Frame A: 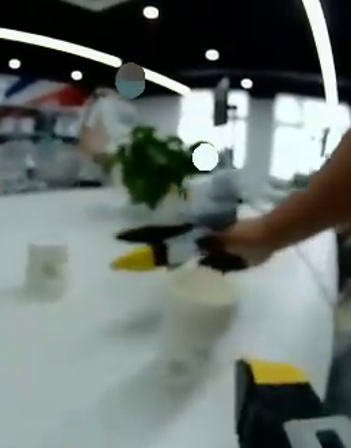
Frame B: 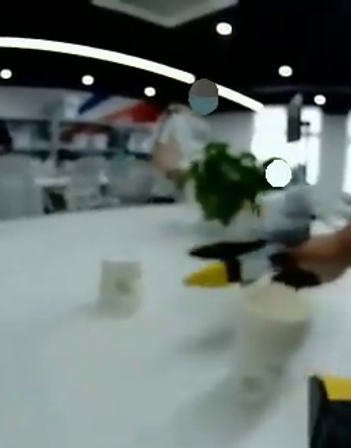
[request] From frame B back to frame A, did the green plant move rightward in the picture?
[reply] no
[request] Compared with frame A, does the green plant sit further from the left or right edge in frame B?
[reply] left
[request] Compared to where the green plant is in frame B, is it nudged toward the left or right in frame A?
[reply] left
